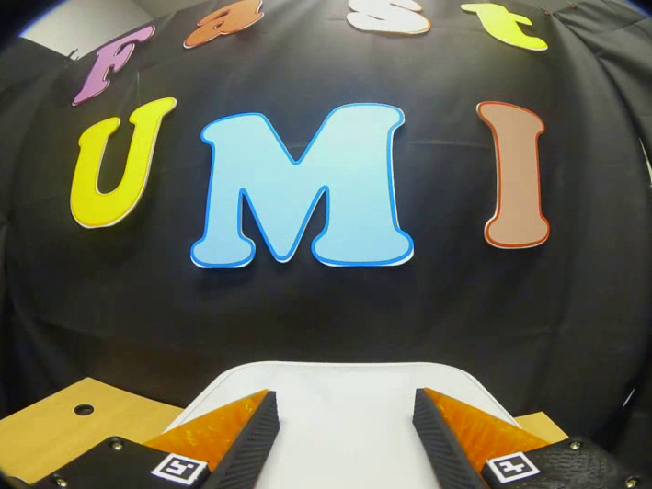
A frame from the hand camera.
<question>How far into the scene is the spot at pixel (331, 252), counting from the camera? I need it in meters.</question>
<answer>0.41 meters</answer>
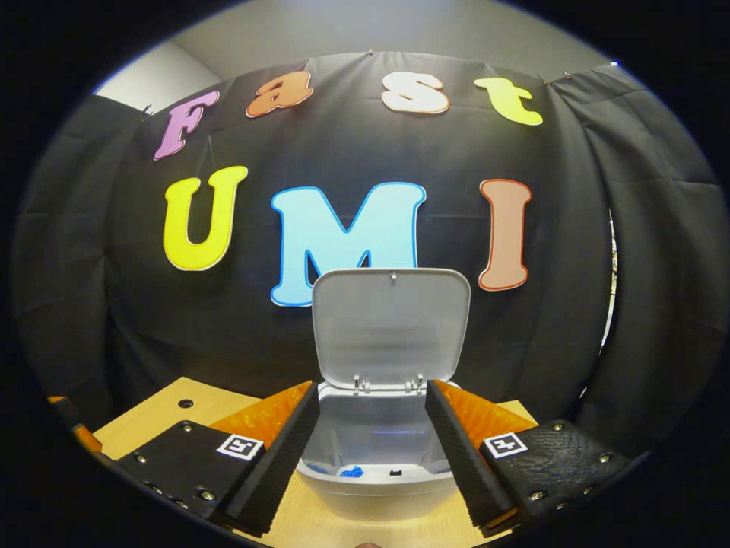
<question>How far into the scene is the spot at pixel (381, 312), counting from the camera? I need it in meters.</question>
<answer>0.28 meters</answer>
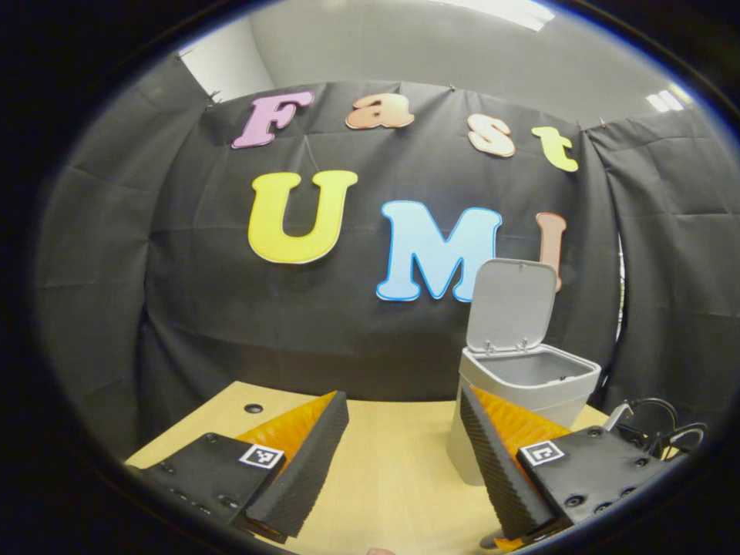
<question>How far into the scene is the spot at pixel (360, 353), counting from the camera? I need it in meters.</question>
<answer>0.76 meters</answer>
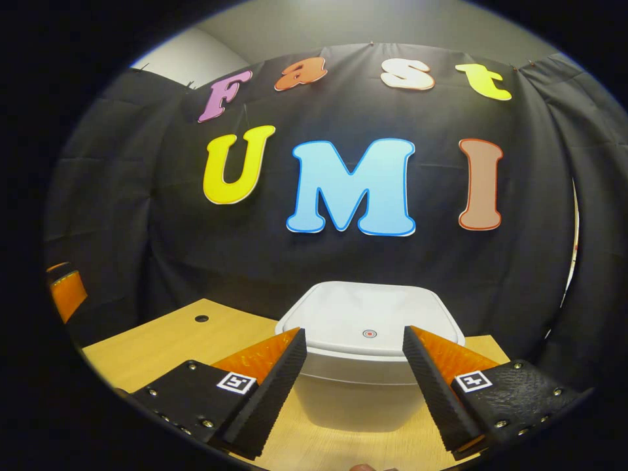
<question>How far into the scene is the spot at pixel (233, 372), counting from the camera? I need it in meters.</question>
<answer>0.08 meters</answer>
